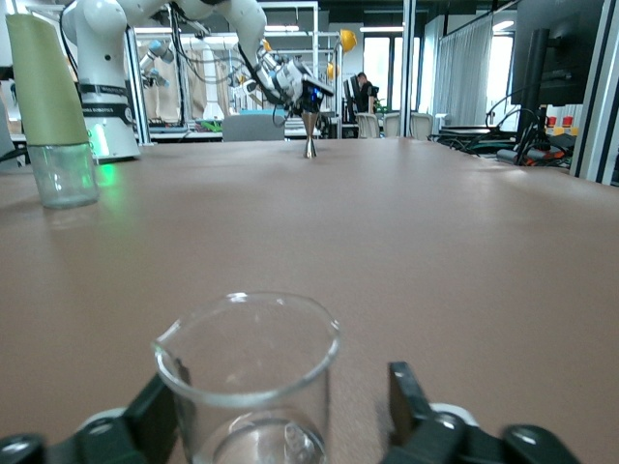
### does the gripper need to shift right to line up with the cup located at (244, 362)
no

